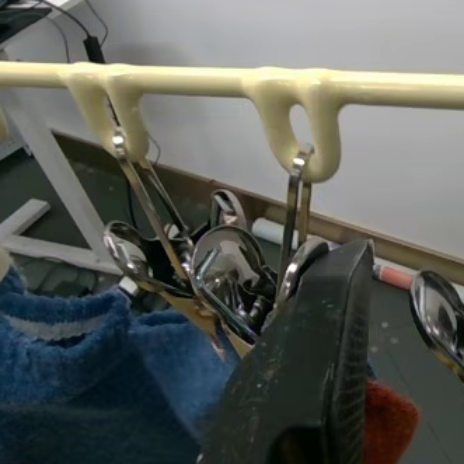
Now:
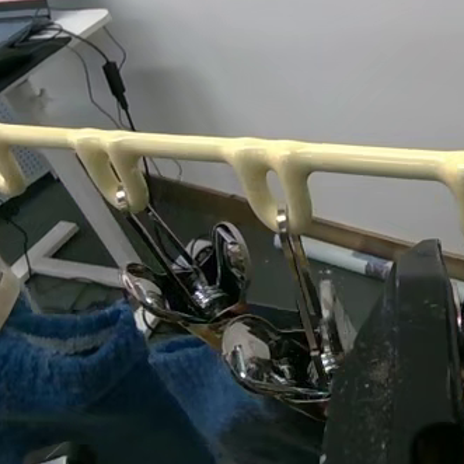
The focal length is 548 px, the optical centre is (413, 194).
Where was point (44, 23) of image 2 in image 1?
out of view
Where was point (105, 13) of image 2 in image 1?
out of view
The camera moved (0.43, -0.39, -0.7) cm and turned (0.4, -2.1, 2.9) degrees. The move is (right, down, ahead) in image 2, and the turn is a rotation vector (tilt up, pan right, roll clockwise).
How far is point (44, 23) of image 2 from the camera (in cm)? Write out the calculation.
Same point in image 1: out of view, so can't triangulate
Estimated depth ≈ 95.6 cm
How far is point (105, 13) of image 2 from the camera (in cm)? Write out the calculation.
Same point in image 1: out of view, so can't triangulate
Estimated depth ≈ 101.1 cm
